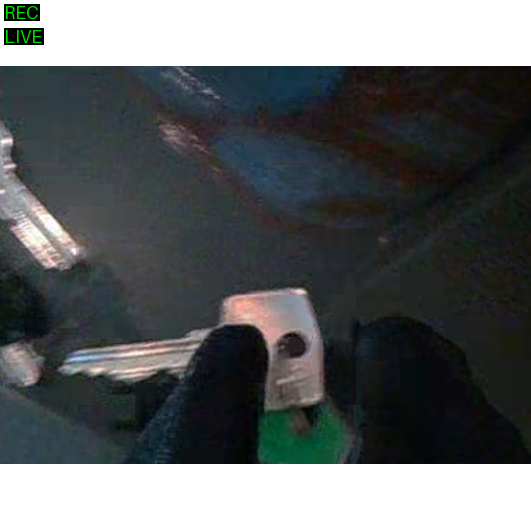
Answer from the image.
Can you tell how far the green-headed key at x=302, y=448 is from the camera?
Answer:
Approx. 11.1 cm
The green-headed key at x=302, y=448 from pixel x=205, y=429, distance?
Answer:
Approx. 4.8 cm
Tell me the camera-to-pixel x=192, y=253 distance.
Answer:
Approx. 12.7 cm
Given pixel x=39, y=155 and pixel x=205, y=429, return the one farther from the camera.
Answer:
Pixel x=39, y=155
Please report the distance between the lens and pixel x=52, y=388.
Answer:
Approx. 11.8 cm
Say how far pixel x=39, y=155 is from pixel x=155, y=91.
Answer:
Approx. 3.1 cm
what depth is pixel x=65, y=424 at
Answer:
Approx. 11.6 cm
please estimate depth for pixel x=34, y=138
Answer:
Approx. 12.9 cm
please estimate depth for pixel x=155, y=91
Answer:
Approx. 13.5 cm
